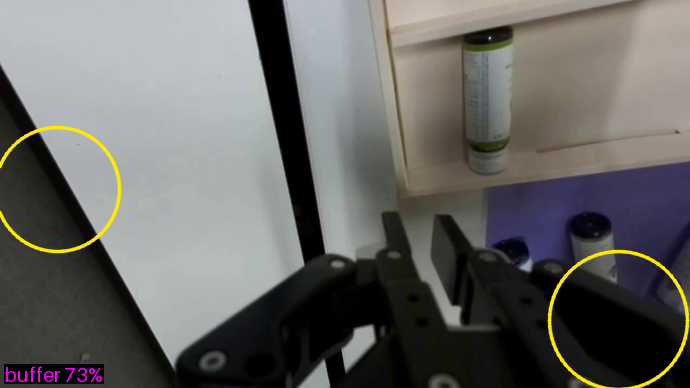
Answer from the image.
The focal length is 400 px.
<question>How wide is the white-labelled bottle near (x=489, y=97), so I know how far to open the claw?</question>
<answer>0.026 m</answer>
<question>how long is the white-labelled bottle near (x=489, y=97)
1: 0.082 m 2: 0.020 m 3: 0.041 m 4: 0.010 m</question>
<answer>1</answer>
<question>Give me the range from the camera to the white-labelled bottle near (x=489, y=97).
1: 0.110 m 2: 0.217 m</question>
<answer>2</answer>
